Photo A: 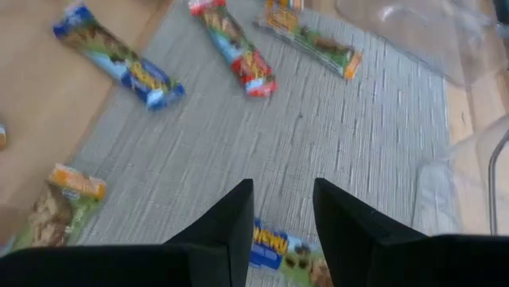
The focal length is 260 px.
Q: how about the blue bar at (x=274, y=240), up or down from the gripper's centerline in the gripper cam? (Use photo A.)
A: down
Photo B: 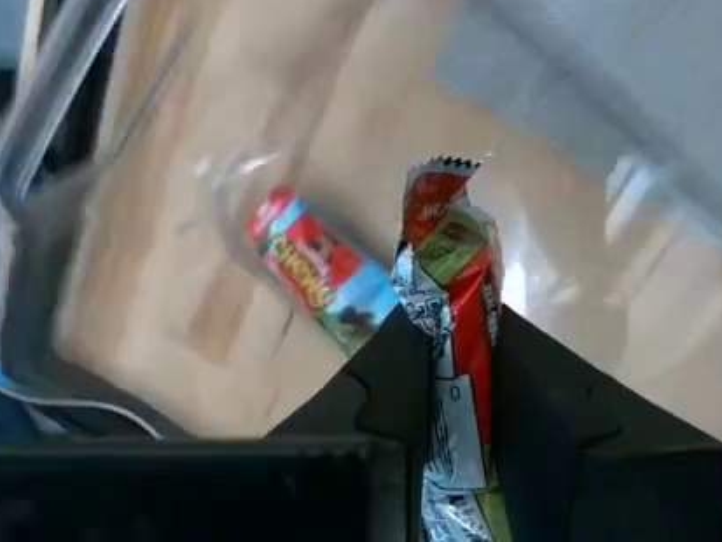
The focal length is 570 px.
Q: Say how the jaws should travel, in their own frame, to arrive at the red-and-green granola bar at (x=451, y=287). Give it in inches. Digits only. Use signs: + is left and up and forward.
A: 0.2, 0.8, -0.8
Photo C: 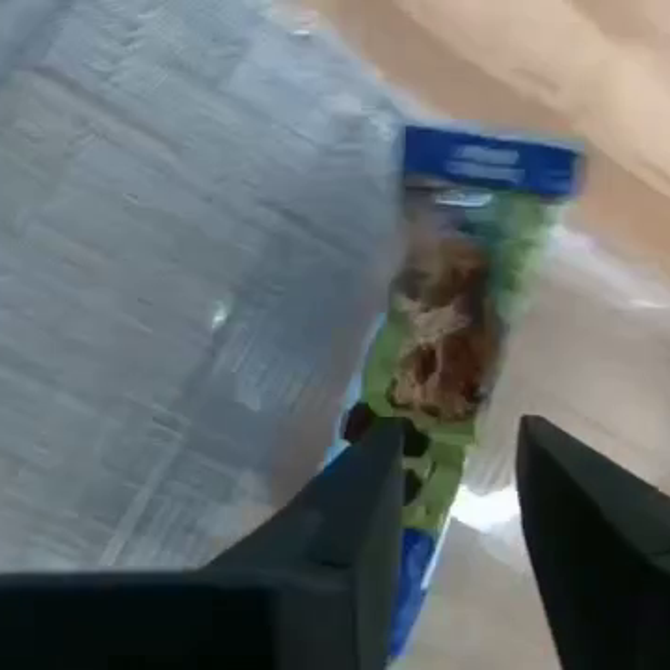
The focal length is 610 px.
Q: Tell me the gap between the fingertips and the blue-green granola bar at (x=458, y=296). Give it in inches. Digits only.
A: 1.3
